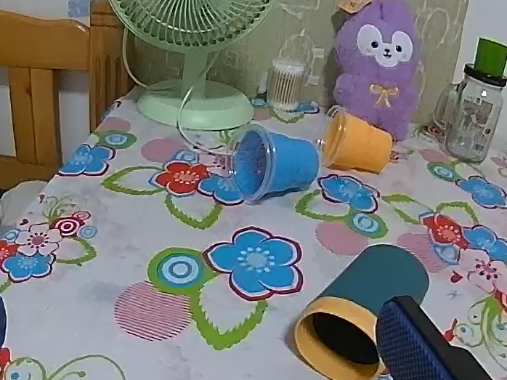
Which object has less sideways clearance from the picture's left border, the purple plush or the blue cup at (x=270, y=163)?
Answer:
the blue cup
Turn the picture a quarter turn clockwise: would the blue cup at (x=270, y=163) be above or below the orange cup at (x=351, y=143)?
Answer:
above
